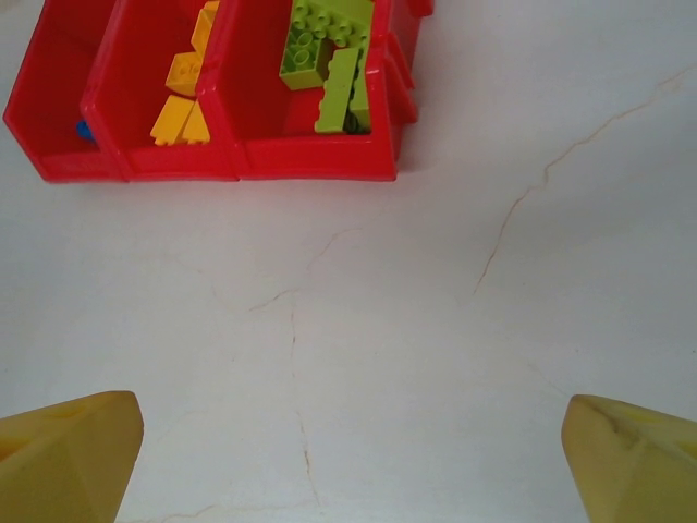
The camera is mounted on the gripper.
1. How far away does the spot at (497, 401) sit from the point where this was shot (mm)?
232 mm
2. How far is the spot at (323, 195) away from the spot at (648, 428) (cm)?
25.8 cm
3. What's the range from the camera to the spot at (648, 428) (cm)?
7.4 cm
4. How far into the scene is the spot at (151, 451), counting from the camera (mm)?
316 mm
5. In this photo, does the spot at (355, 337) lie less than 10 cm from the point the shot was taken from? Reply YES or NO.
NO
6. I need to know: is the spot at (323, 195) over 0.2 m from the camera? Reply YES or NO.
YES
